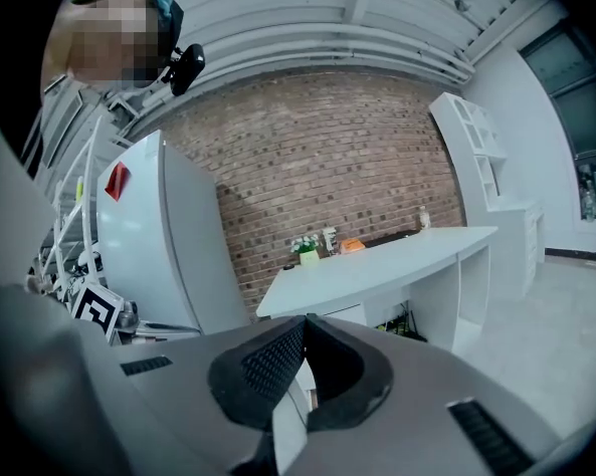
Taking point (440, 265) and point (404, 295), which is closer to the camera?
point (440, 265)

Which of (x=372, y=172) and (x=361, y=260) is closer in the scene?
(x=361, y=260)

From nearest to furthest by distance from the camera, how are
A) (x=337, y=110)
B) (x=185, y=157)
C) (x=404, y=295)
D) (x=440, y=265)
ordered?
(x=440, y=265)
(x=185, y=157)
(x=404, y=295)
(x=337, y=110)

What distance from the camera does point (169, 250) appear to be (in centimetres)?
44.7

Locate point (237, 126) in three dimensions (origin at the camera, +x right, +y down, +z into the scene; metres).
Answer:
(-0.488, -0.888, 1.010)

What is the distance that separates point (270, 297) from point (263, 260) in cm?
51.3

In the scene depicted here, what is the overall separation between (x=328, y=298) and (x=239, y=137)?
1249 mm

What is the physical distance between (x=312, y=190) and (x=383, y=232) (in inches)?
23.98

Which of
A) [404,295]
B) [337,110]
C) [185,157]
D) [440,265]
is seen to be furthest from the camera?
[337,110]

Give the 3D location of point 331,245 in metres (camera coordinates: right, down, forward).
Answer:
(0.207, 0.047, 0.931)

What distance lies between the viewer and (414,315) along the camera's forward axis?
0.825 metres

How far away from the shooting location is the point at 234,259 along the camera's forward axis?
104.0 centimetres

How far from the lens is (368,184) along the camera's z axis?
101.7 cm

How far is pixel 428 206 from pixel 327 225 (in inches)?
36.09

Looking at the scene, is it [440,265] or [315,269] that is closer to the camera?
[440,265]

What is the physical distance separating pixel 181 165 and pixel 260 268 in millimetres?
779

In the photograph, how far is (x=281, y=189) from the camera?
1.024 metres

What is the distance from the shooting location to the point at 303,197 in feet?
3.361

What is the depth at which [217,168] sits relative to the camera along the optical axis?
102.2 cm

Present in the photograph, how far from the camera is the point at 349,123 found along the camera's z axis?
39.43 inches

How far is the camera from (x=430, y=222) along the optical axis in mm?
1017

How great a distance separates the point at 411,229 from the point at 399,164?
54.0cm

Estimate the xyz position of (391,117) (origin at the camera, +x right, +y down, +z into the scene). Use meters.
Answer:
(0.810, -1.071, 0.993)
